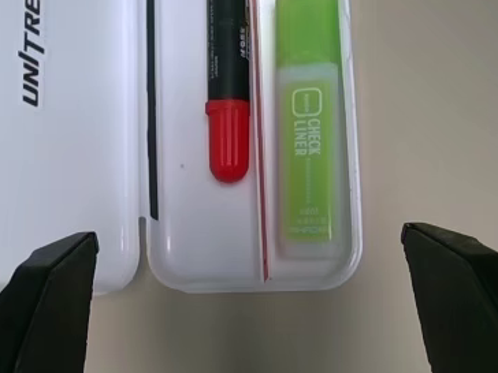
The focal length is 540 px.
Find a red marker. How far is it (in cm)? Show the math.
Position in the image: (229, 34)
Edge pixels: (207, 40), (248, 40)
Span in pixels = 248 − 207 = 41 px
Actual span ≈ 1.7 cm
Depth = focal length × actual span / span in pixels = 540 × 1.7 / 41 = 22.4 cm
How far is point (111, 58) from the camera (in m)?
0.231
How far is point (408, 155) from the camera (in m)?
0.214
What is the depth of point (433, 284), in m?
0.105
